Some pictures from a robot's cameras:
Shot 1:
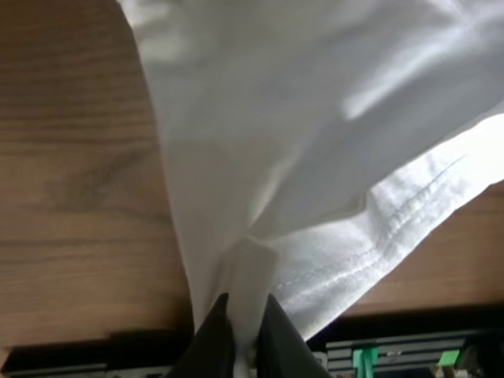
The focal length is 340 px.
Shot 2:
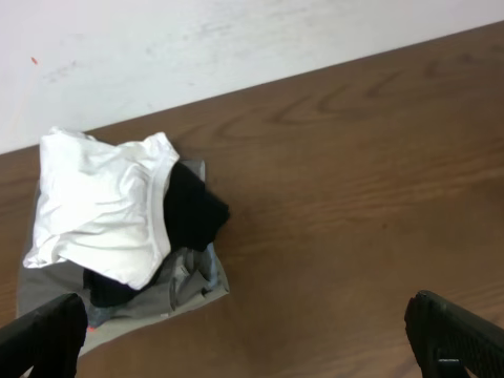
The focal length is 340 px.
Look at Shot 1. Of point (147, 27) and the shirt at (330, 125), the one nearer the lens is point (147, 27).
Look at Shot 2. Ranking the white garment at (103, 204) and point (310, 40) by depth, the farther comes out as point (310, 40).
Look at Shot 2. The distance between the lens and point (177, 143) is 64.2 centimetres.
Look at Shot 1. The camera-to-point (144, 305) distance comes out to 28.8 centimetres.
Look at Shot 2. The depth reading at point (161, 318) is 45.8 centimetres.
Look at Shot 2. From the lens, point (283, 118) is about 65.5 centimetres away.
